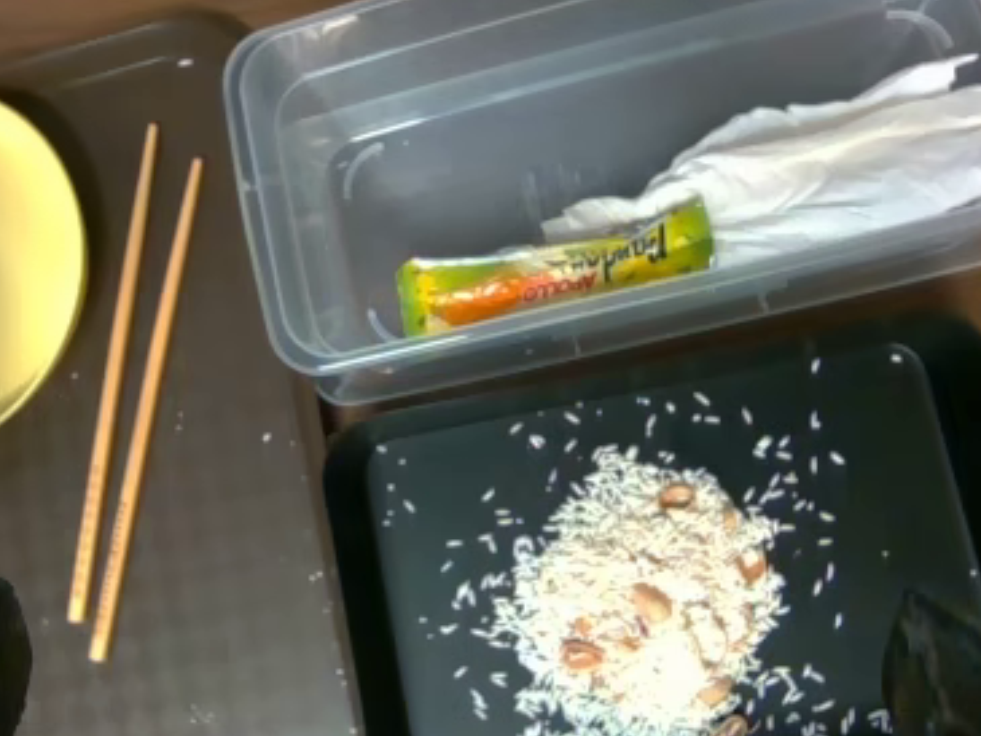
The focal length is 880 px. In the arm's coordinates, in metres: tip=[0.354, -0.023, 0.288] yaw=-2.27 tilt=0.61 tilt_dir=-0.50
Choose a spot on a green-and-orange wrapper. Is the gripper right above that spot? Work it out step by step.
Green-and-orange wrapper: pixel (455, 291)
Going straight down, the gripper lands at: (536, 533)
Gap right in the image: about -0.032 m
Gap up in the image: about 0.101 m
Image right, in the arm's axes = (cos(yaw), sin(yaw)) = (cos(-2.27), sin(-2.27)) = (-0.644, -0.765)
Image up, in the arm's axes = (-sin(yaw), cos(yaw)) = (0.765, -0.644)
Move = gap right * image right + gap up * image up = -0.032 * (-0.644, -0.765) + 0.101 * (0.765, -0.644) = (0.098, -0.041) m
Target = tip + move = (0.354, -0.023) + (0.098, -0.041) = (0.452, -0.064) m
Length of the move = sqrt(0.098^2 + (-0.041)^2) = 0.106 m
Lined up (within 0.02 m)? 0.106 >= 0.02, so no
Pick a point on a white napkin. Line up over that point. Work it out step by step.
White napkin: pixel (813, 173)
Going straight down, the gripper lands at: (536, 533)
Gap right in the image: about 0.117 m
Gap up in the image: about 0.150 m
Image right, in the arm's axes = (cos(yaw), sin(yaw)) = (cos(-2.27), sin(-2.27)) = (-0.644, -0.765)
Image up, in the arm's axes = (-sin(yaw), cos(yaw)) = (0.765, -0.644)
Move = gap right * image right + gap up * image up = 0.117 * (-0.644, -0.765) + 0.150 * (0.765, -0.644) = (0.039, -0.186) m
Target = tip + move = (0.354, -0.023) + (0.039, -0.186) = (0.393, -0.209) m
Length of the move = sqrt(0.039^2 + (-0.186)^2) = 0.190 m
Lined up before moving (within 0.02 m)? 0.190 >= 0.02, so no
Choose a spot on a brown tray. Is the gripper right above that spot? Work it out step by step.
Brown tray: pixel (192, 734)
Going straight down, the gripper lands at: (536, 533)
Gap right in the image: about -0.154 m
Gap up in the image: about -0.092 m
Image right, in the arm's axes = (cos(yaw), sin(yaw)) = (cos(-2.27), sin(-2.27)) = (-0.644, -0.765)
Image up, in the arm's axes = (-sin(yaw), cos(yaw)) = (0.765, -0.644)
Move = gap right * image right + gap up * image up = -0.154 * (-0.644, -0.765) + (-0.092) * (0.765, -0.644) = (0.029, 0.177) m
Target = tip + move = (0.354, -0.023) + (0.029, 0.177) = (0.383, 0.154) m
Length of the move = sqrt(0.029^2 + 0.177^2) = 0.179 m
Lined up (within 0.02 m)? 0.179 >= 0.02, so no
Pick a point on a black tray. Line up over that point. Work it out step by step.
Black tray: pixel (925, 495)
Going straight down, the gripper lands at: (536, 533)
Gap right in the image: about 0.162 m
Gap up in the image: about 0.017 m
Image right, in the arm's axes = (cos(yaw), sin(yaw)) = (cos(-2.27), sin(-2.27)) = (-0.644, -0.765)
Image up, in the arm's axes = (-sin(yaw), cos(yaw)) = (0.765, -0.644)
Move = gap right * image right + gap up * image up = 0.162 * (-0.644, -0.765) + 0.017 * (0.765, -0.644) = (-0.091, -0.135) m
Target = tip + move = (0.354, -0.023) + (-0.091, -0.135) = (0.263, -0.158) m
Length of the move = sqrt((-0.091)^2 + (-0.135)^2) = 0.163 m
Lined up before moving (within 0.02 m)? 0.163 >= 0.02, so no
